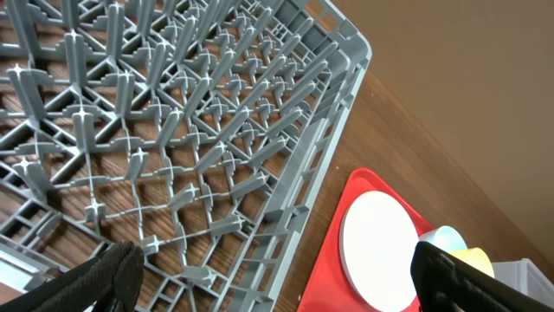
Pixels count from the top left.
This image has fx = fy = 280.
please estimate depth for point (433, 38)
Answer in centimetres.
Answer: 52.7cm, roughly.
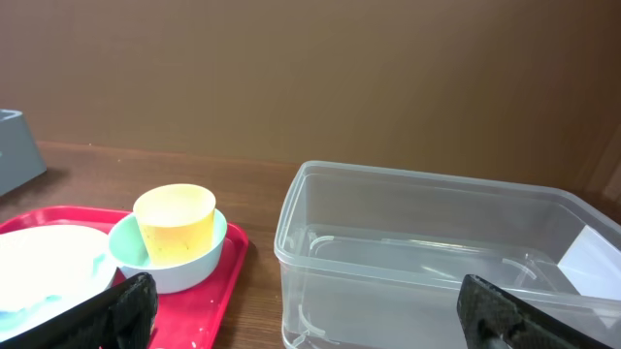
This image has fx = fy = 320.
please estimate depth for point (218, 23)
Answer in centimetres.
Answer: 52.9cm, roughly.
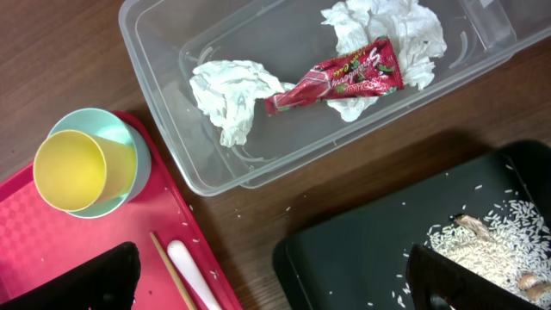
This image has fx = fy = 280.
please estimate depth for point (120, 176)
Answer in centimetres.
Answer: 26.1cm, roughly.
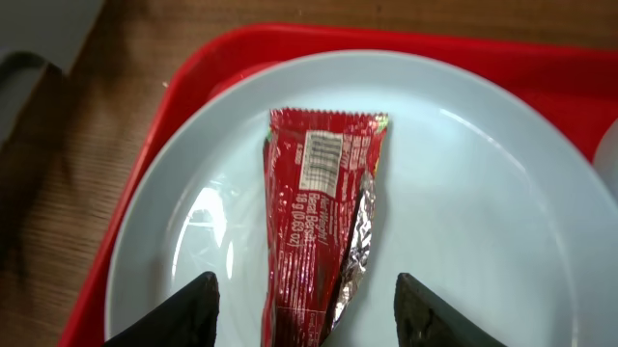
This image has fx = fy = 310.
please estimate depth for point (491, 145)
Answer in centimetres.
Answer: 13.9cm, roughly.
